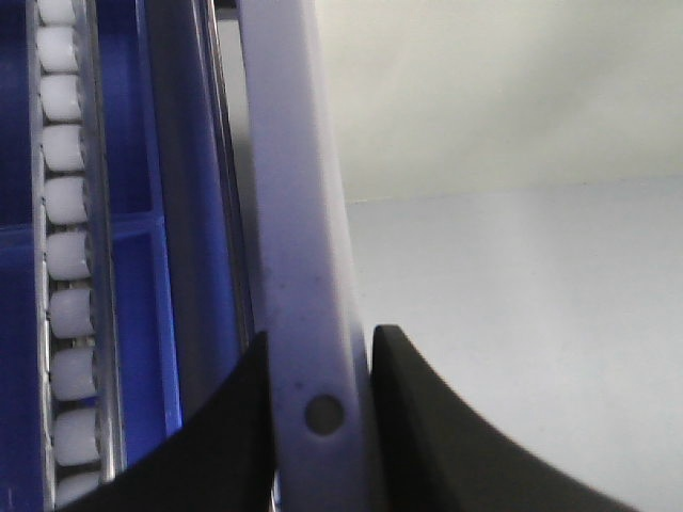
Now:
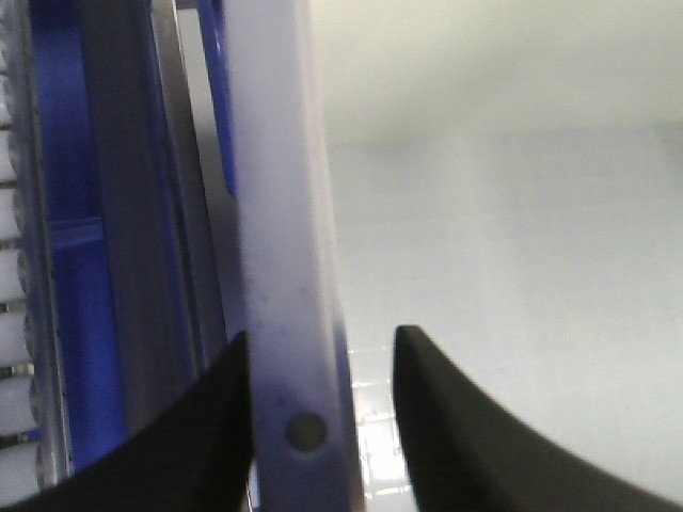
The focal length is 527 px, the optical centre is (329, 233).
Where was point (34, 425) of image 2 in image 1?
[94, 392]
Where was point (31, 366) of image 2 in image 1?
[91, 339]
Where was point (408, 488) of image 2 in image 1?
hidden
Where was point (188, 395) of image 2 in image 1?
on the gripper
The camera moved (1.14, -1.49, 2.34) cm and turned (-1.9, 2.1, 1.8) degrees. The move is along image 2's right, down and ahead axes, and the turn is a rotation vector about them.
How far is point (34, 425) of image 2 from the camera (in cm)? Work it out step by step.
Same point in image 1: (94, 392)
Lens distortion: small
With the camera's turn undone = (94, 392) rotated by (1.9, -2.1, -1.8) degrees = (78, 383)
Parallax in x = 78 − 34 = 44 px
Pixels from centre = 78 − 329 = -251 px
Depth = (focal length × move right − pixels from centre × move ahead) ÷ parallax = (527 × 1.14 − (-251) × 2.34) ÷ 44 = (600.78 − (-587.34)) ÷ 44 = 1188.12 ÷ 44 = 27.0 cm
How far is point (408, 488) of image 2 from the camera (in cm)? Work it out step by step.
Same point in image 1: hidden, so can't triangulate
Depth ≈ 27.9 cm
